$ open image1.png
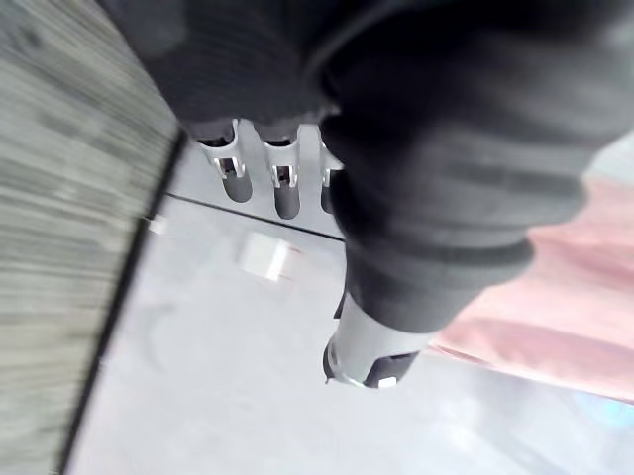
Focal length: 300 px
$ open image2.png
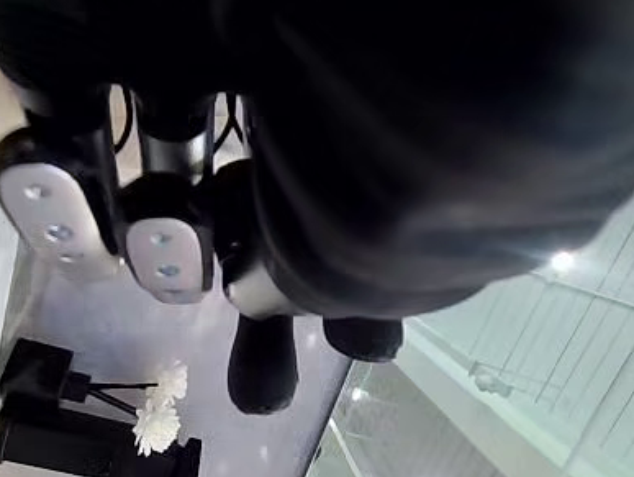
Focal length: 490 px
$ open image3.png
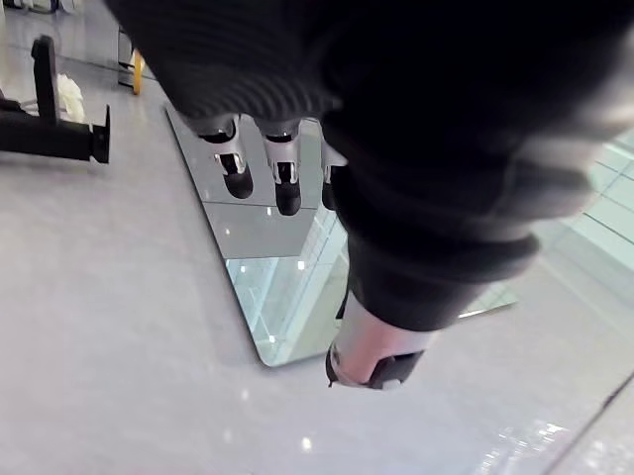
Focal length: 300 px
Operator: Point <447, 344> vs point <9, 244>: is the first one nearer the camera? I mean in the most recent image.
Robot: No
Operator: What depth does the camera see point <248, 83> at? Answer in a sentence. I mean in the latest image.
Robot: Point <248, 83> appears at a camera distance of 3 inches.
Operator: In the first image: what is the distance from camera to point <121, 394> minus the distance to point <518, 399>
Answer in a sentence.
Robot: Relative to the camera, point <121, 394> is deeper than point <518, 399> by 12 inches.
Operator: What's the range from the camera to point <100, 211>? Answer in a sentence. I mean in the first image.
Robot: The depth of point <100, 211> is 22 inches.
